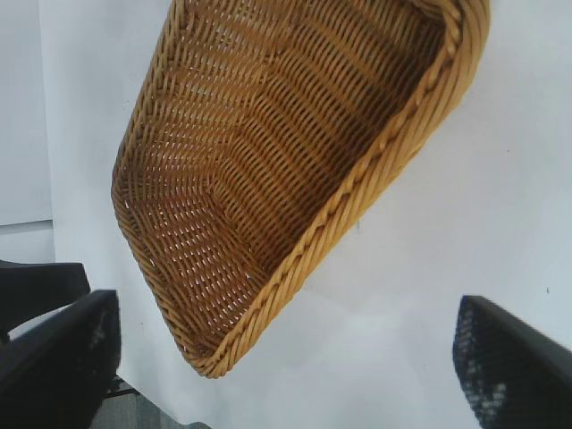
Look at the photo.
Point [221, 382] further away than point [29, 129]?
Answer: No.
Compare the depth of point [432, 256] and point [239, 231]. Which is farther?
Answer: Point [239, 231].
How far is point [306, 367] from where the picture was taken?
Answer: 34.4cm.
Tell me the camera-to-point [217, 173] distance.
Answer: 39.6cm.
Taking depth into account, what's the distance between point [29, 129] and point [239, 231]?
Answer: 48.0cm.
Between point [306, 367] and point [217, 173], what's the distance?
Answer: 17.4cm.
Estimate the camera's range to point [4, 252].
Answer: 72.5cm.
